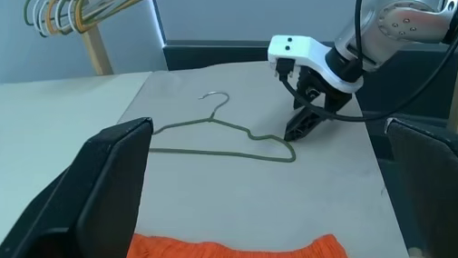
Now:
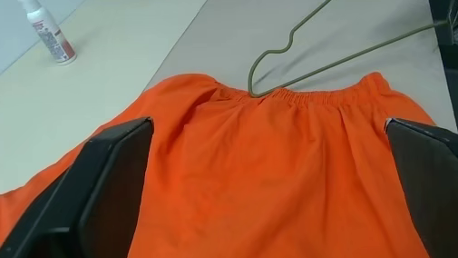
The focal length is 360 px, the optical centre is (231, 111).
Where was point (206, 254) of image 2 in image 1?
out of view
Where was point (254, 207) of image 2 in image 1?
out of view
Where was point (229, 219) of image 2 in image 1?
out of view
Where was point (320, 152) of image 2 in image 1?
out of view
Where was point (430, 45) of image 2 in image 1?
[377, 187]
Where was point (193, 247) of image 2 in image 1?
out of view
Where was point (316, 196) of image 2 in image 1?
out of view
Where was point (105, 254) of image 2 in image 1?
on the gripper
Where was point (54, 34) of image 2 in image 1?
out of view
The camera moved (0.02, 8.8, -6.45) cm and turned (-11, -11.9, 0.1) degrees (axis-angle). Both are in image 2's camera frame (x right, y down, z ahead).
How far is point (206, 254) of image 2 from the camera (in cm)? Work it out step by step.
Same point in image 1: out of view, so can't triangulate
Estimated depth: about 27.0 cm
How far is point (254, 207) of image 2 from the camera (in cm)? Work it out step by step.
Same point in image 1: out of view, so can't triangulate
Estimated depth: about 29.1 cm
